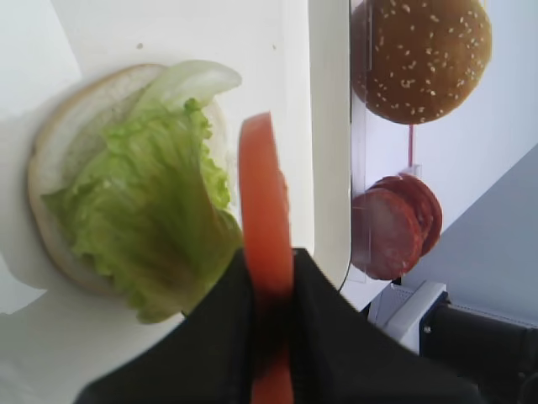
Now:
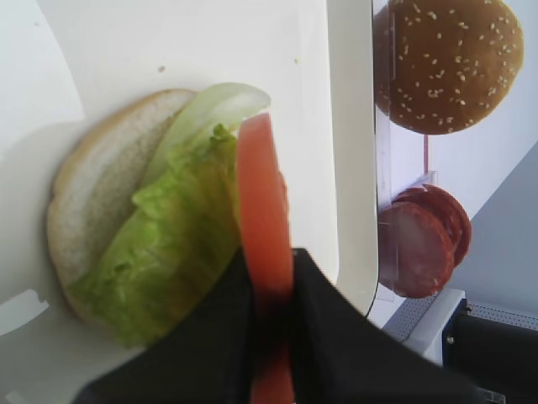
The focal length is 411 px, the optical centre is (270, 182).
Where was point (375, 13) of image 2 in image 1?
[352, 5]
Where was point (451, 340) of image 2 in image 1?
[428, 329]
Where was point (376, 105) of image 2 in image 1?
[353, 94]
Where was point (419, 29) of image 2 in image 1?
[394, 21]
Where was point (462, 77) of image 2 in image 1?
[432, 69]
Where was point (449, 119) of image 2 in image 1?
[421, 109]
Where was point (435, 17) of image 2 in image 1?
[408, 10]
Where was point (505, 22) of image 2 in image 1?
[474, 16]
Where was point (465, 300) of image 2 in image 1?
[446, 293]
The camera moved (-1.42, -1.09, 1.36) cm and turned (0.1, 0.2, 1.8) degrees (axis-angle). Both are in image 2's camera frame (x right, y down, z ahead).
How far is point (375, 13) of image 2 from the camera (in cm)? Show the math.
Match in image 1: (352, 5)
Lens distortion: small
Without the rotation = (352, 5) rotated by (-0.1, -0.2, -1.8) degrees = (345, 4)
Shift in x = 345 − 375 = -30 px
Pixels from centre = 345 − 270 = 75 px
Depth = (focal length × move right − pixels from centre × move ahead) / shift = (411 × (-1.42) − 75 × 1.36) / (-30) = (-583.62 − 102) / (-30) = -685.62 / (-30) = 22.9 cm
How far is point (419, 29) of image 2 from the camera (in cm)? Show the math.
Match in image 1: (394, 21)
Lens distortion: small
Without the rotation = (394, 21) rotated by (-0.1, -0.2, -1.8) degrees = (387, 18)
Shift in x = 387 − 419 = -32 px
Pixels from centre = 387 − 270 = 117 px
Depth = (focal length × move right − pixels from centre × move ahead) / shift = (411 × (-1.42) − 117 × 1.36) / (-32) = (-583.62 − 159.12) / (-32) = -742.74 / (-32) = 23.2 cm
